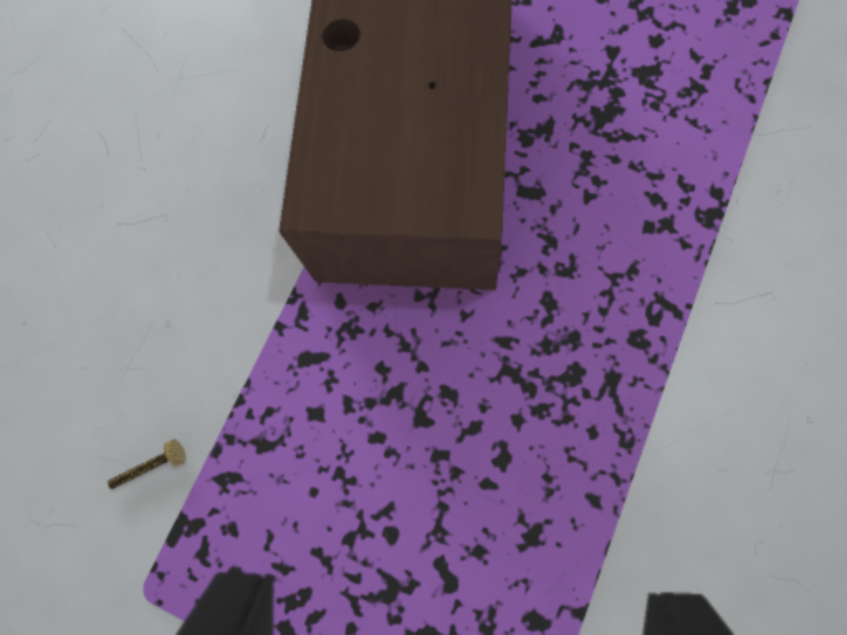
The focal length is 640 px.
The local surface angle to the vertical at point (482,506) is 90°.
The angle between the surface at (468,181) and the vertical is 90°.
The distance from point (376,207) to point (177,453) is 173 mm.
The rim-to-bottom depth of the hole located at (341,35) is 18 mm.
